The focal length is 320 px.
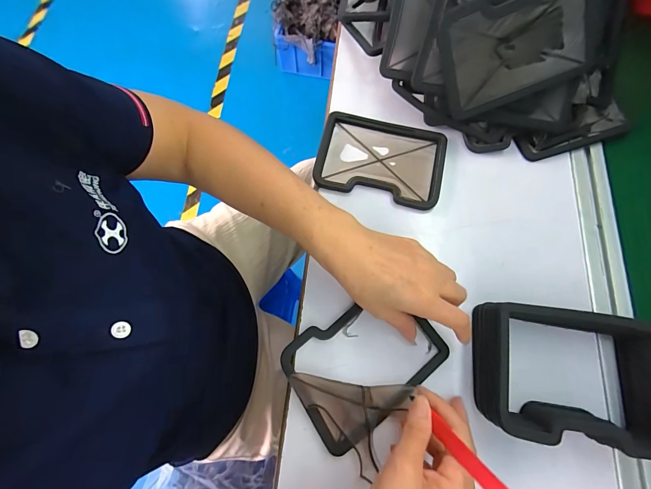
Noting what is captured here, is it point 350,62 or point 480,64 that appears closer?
point 480,64

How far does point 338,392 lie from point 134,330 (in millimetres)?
179

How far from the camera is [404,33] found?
14.47 inches

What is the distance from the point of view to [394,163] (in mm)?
390

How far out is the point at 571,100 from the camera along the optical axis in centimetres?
37.2

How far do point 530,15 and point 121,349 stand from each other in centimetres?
46.3

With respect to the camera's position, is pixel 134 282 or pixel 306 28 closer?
pixel 134 282

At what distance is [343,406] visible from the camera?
29.4cm

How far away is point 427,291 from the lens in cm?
26.3

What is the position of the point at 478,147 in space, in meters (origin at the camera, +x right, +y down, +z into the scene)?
(0.187, -0.118, 0.394)

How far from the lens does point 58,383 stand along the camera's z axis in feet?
0.607

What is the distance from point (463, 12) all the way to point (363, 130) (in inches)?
5.91

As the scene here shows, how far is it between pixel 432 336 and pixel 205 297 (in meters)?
0.236

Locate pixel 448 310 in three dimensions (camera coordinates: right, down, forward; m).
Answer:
(0.102, 0.055, 0.267)

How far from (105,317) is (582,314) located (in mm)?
384

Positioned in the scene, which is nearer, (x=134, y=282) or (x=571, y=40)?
(x=134, y=282)

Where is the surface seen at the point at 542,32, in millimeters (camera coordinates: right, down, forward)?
(220, -215, 328)

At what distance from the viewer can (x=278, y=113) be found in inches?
69.53

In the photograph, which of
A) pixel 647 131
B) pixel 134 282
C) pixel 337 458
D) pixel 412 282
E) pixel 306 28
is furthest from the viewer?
pixel 306 28

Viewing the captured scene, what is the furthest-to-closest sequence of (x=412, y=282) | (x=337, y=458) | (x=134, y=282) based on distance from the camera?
(x=337, y=458)
(x=412, y=282)
(x=134, y=282)

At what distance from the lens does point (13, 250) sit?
18.1 cm

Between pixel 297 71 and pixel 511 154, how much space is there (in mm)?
1325

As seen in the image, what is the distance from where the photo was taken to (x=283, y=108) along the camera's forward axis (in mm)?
1722
